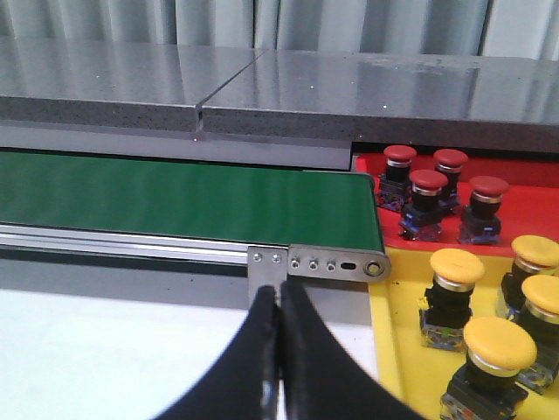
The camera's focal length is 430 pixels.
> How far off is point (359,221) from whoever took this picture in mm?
I'd say 379 mm.
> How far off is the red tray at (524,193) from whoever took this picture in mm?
I'd say 587 mm.
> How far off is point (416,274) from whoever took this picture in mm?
I'd say 412 mm.
